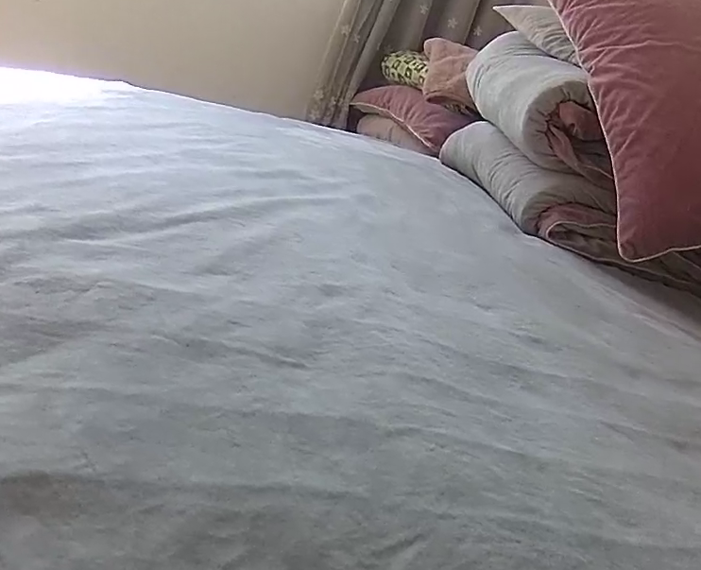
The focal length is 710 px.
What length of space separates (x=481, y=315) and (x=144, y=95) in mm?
954

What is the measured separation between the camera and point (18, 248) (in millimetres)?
373

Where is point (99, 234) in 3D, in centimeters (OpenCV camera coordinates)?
(-15.9, -3.7, 43.5)

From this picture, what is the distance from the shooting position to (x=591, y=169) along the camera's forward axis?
1019 mm

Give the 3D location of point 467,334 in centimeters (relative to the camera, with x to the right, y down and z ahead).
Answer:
(7.9, 3.2, 47.7)

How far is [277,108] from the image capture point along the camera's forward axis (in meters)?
2.451

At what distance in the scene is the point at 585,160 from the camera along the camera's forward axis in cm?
102.3

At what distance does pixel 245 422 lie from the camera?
0.888ft

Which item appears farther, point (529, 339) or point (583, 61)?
point (583, 61)

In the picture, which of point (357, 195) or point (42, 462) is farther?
point (357, 195)

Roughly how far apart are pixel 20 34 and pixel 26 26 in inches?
1.33

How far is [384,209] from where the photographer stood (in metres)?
0.809

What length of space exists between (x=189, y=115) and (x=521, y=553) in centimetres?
100.4

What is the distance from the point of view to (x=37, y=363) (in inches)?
10.42

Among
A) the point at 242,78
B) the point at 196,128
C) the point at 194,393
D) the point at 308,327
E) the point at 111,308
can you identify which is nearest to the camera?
the point at 194,393

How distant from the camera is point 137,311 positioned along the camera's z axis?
0.340 meters

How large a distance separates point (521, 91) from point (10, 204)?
87.6cm

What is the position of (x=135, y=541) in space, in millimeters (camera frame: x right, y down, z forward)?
(-62, 72, 187)

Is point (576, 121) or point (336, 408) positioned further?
point (576, 121)

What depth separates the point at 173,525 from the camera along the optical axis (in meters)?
0.199

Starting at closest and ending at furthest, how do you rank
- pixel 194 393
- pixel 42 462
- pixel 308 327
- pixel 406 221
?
pixel 42 462
pixel 194 393
pixel 308 327
pixel 406 221

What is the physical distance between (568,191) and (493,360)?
2.193ft

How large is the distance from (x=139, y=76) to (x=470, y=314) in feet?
6.883
